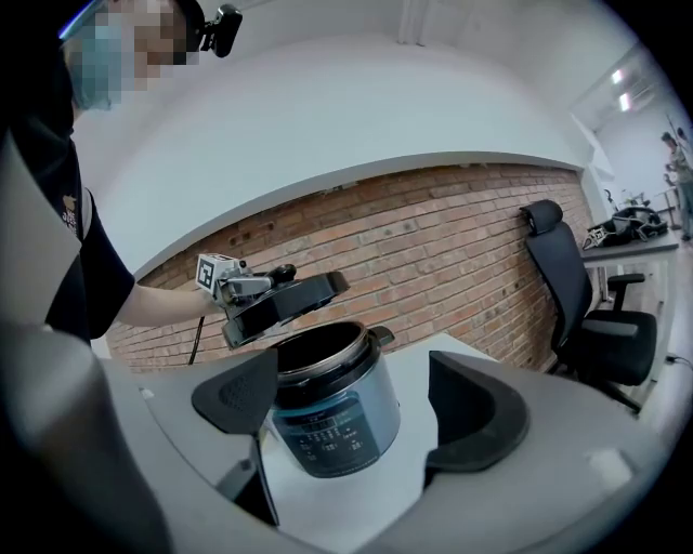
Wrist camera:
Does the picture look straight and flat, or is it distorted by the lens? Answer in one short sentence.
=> It is distorted by a wide fisheye lens, with curved lines and dark corners.
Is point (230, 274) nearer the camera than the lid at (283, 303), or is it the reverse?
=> The lid at (283, 303) is the nearer one.
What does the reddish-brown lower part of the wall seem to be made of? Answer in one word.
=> Brick
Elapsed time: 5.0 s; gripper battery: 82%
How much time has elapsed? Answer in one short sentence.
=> The elapsed time is 5.0 s.
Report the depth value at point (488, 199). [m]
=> Roughly 0.642 m from the viewpoint.
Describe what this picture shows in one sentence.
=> A person in a face mask holds a dark lid beside an open blue and black cooker on a white table, with a brick wall and a black office chair behind.
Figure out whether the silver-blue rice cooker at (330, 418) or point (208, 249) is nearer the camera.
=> The silver-blue rice cooker at (330, 418), by the look of it.
